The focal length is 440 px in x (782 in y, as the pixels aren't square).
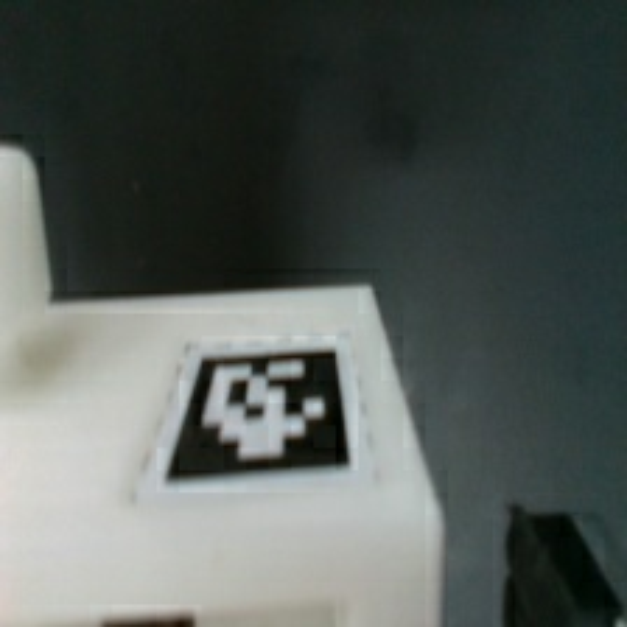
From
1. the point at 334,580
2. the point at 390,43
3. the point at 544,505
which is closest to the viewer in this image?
the point at 334,580

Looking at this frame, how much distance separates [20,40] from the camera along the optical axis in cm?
11.4

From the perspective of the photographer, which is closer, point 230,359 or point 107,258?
point 230,359

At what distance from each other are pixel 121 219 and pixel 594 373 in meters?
0.145

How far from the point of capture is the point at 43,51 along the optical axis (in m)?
0.115

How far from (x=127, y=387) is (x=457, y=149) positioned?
10.0 cm

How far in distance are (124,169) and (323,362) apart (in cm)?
8.3

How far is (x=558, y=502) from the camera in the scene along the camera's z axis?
0.149 meters

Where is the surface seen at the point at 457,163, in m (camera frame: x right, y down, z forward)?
(0.039, -0.023, 0.125)

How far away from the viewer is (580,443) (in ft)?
0.475

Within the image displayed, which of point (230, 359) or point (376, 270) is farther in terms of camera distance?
point (376, 270)

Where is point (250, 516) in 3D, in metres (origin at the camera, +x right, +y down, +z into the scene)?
(-0.007, 0.012, 0.044)

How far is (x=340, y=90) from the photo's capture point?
11.9 cm

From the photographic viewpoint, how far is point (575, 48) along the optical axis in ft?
0.393

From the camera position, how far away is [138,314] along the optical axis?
0.073m

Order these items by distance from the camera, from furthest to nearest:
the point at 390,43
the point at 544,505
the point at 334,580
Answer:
1. the point at 544,505
2. the point at 390,43
3. the point at 334,580

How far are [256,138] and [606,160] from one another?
9.9 centimetres

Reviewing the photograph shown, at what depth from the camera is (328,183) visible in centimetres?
12.4

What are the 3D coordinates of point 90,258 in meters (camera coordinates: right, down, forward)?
(-0.065, -0.008, 0.126)

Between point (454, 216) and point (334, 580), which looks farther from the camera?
point (454, 216)

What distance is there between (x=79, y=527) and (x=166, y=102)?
0.292 feet

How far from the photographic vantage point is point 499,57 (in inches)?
4.70
